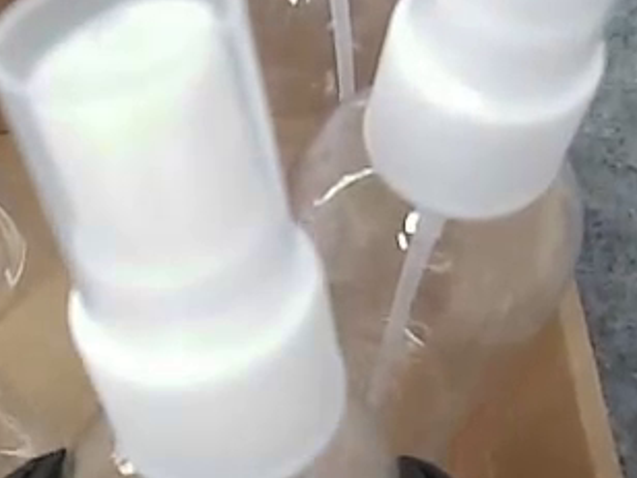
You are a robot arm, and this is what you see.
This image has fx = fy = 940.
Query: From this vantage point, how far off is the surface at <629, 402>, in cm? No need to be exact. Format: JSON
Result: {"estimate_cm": 23}
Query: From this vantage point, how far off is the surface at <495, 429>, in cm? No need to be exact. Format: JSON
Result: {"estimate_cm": 21}
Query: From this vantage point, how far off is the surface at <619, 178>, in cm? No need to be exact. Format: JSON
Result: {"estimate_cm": 26}
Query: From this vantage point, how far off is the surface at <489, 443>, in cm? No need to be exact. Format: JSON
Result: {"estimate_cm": 22}
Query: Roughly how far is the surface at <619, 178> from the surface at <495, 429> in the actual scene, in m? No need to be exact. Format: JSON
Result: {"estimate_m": 0.08}
